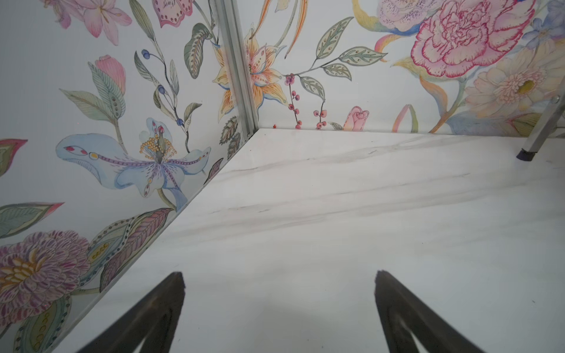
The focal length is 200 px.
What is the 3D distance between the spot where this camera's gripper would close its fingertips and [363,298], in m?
0.127

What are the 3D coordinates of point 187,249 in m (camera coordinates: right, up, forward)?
(-0.112, -0.089, 0.242)

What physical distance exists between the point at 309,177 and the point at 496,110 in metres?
0.391

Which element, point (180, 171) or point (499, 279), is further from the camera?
point (180, 171)

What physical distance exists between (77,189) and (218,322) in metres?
0.223

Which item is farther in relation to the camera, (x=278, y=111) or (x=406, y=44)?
(x=278, y=111)

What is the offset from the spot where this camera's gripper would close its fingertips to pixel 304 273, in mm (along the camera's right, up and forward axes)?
(26, -46, 109)

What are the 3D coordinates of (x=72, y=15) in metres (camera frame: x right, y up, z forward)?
(-0.227, 0.161, 0.218)

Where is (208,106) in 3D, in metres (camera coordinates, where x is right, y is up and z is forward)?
(-0.153, 0.132, 0.425)

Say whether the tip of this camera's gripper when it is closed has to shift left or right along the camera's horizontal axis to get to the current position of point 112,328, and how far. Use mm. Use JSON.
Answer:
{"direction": "left", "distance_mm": 52}

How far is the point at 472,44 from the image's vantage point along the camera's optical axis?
350mm

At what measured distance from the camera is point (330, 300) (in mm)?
180

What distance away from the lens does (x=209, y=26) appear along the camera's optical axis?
0.406 meters

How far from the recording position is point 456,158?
1.064 feet

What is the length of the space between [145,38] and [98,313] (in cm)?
32.8

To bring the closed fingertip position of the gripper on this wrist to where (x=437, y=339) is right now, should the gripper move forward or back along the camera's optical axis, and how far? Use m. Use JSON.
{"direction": "back", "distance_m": 0.034}

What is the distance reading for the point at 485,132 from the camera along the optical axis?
0.402 meters

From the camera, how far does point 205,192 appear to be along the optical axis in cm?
32.8

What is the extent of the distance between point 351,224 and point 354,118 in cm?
30.8

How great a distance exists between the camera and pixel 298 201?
0.940ft

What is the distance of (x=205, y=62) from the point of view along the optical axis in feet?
1.332

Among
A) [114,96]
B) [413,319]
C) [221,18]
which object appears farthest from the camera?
[221,18]

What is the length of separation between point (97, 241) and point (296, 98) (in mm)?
449

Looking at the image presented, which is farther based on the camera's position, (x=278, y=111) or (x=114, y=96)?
(x=278, y=111)

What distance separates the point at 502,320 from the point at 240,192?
0.298 metres

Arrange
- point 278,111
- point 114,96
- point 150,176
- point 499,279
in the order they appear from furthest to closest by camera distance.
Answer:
point 278,111
point 150,176
point 114,96
point 499,279

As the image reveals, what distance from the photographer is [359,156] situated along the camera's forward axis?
0.359m
